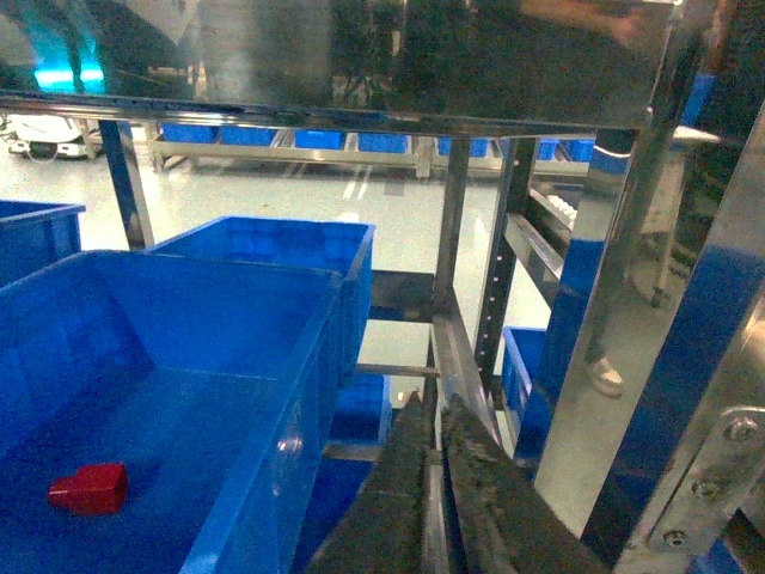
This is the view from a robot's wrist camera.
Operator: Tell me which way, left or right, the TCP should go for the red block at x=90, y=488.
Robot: left
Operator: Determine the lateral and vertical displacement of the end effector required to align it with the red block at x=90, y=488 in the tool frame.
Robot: left by 27.8 cm, down by 28.8 cm
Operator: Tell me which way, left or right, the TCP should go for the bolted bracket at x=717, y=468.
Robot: right
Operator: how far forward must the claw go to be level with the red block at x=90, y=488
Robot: about 20.1 cm
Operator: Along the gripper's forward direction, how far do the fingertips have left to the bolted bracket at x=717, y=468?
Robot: about 11.1 cm
